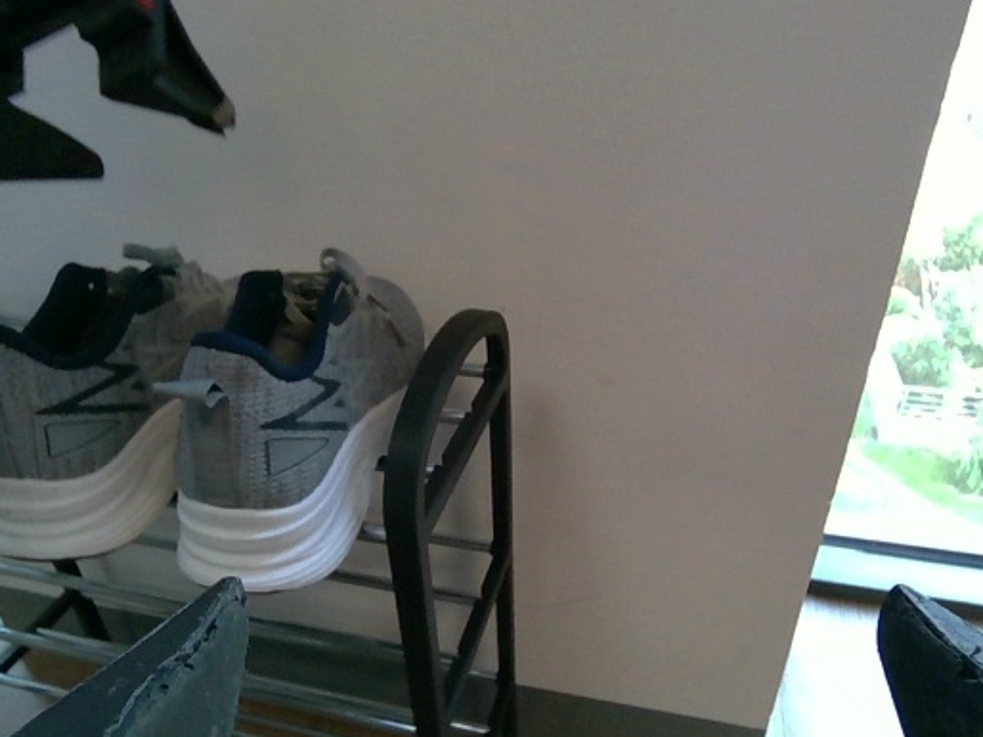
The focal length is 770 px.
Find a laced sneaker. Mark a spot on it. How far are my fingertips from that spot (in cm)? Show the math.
Where the fingertips would meet: pixel (561, 605), depth ≈ 10.0 cm
Laced sneaker: pixel (73, 433), depth ≈ 34.0 cm
Forward = object depth - fingertip depth = 34.0 - 10.0 = 24.0 cm
Right of the fingertips ≈ -20.0 cm
Down from the fingertips ≈ -2.3 cm
Total distance = √(forward² + right² + down²) = √(24.0² + (-20.0)² + (-2.3)²) = 31.3 cm
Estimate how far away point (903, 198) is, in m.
0.44
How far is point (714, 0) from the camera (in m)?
0.40
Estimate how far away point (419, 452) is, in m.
0.35
